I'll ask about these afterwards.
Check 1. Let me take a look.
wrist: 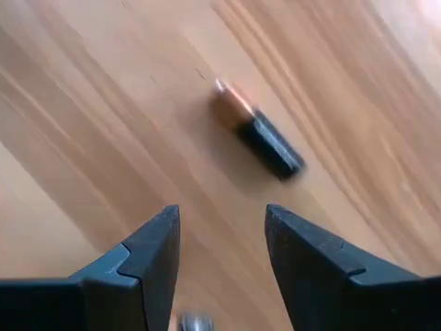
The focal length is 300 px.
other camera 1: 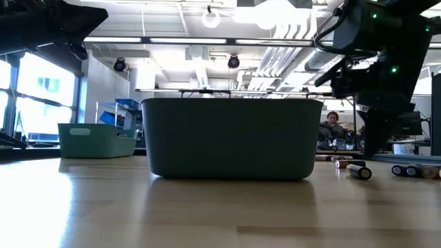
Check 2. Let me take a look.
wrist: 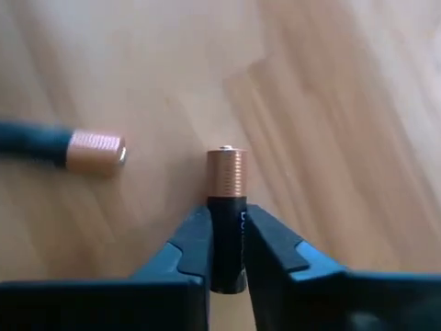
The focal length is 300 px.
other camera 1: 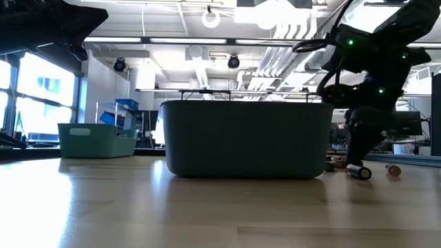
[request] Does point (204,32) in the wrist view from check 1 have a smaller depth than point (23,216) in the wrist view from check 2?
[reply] No.
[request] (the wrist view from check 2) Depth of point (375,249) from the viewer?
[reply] Roughly 115 millimetres.
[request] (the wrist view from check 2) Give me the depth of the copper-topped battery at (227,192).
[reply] Roughly 97 millimetres.
